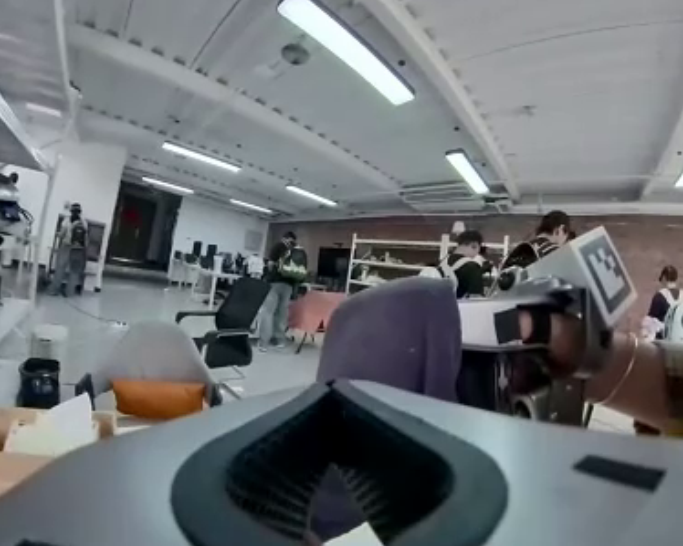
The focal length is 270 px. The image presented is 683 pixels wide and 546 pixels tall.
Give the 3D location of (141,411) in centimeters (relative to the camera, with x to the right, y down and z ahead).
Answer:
(-75.2, 55.1, 86.0)

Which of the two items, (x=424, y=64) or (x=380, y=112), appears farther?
(x=380, y=112)

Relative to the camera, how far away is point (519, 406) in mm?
182

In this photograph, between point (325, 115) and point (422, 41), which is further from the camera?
point (325, 115)

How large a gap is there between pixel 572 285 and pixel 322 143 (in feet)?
12.60

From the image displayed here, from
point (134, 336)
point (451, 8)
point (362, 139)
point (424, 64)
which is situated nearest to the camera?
point (134, 336)

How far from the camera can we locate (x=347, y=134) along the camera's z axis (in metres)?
3.35

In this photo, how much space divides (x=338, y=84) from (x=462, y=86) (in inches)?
46.71

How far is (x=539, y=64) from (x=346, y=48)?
157.6 centimetres

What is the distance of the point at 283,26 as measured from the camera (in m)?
1.65

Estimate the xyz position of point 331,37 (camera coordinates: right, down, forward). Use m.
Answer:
(-0.044, -1.465, 1.368)

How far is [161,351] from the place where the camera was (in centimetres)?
100.0

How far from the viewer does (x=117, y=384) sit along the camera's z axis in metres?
0.84

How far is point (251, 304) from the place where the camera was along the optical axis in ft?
6.55

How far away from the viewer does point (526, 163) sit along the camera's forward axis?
10.402ft

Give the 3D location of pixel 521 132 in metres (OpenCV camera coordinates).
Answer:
(2.027, -1.516, 2.553)

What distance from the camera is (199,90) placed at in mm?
2298

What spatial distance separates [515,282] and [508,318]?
6.8 cm

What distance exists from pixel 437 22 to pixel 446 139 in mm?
1740

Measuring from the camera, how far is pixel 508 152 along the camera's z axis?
3.04 metres

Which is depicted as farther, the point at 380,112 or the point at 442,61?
the point at 380,112

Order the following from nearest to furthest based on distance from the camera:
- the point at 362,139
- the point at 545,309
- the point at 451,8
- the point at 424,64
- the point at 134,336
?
the point at 545,309 → the point at 134,336 → the point at 451,8 → the point at 424,64 → the point at 362,139

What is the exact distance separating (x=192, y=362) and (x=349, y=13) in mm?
2386
